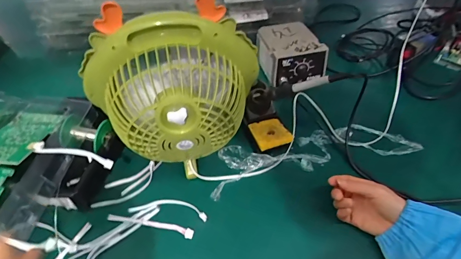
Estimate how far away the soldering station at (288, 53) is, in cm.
68.4
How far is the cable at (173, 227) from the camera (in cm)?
47.5
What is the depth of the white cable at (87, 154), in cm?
45.4
